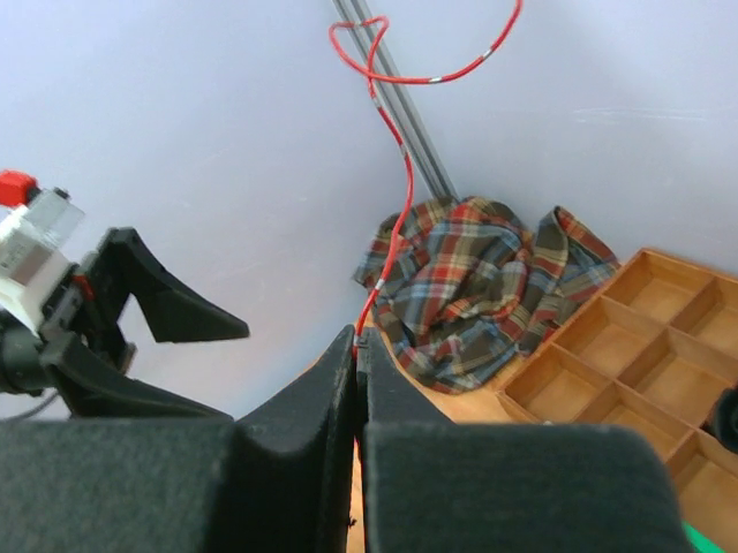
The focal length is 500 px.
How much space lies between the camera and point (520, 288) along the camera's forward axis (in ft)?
2.13

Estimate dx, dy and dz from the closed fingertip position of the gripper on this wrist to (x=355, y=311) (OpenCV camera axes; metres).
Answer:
(-0.021, 0.045, 0.752)

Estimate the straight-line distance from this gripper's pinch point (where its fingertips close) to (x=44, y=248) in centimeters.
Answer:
22.1

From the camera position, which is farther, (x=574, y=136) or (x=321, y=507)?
(x=574, y=136)

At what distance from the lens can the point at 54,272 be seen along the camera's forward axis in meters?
0.29

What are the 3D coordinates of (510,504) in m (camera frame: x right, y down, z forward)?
(0.009, 0.014, 0.030)

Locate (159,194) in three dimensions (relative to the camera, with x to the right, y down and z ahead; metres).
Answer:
(-0.281, -0.111, 0.671)

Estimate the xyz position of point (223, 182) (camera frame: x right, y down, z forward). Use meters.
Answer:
(-0.207, -0.134, 0.708)

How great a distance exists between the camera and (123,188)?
2.121ft

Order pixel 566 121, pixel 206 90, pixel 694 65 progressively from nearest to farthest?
pixel 694 65 < pixel 566 121 < pixel 206 90

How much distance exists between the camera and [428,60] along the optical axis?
67.6 cm

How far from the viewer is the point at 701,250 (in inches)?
21.12

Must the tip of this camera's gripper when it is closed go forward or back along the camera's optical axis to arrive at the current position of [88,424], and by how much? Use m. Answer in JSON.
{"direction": "back", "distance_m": 0.115}

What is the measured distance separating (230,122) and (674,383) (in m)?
0.63

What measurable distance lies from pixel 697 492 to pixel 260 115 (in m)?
0.67

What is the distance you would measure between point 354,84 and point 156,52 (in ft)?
0.93

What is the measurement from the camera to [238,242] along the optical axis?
74.8cm

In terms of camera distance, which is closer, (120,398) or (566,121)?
(120,398)

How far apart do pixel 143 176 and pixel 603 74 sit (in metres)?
0.56

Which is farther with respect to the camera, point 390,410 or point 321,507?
point 390,410

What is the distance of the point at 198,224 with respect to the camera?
0.71 metres

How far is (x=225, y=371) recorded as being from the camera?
805 mm

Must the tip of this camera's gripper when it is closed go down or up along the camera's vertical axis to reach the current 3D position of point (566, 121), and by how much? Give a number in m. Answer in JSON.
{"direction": "up", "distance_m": 0.197}

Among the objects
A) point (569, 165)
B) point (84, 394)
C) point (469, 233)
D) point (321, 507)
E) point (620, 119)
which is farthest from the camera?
point (469, 233)

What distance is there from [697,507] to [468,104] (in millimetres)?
532

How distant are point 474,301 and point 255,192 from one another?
35.5 centimetres

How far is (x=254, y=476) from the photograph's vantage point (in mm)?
39
